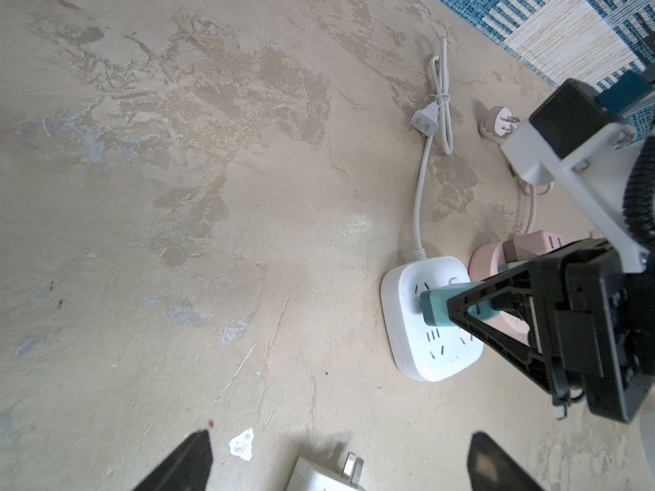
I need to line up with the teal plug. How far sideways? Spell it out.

three inches right

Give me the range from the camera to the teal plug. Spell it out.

ten inches

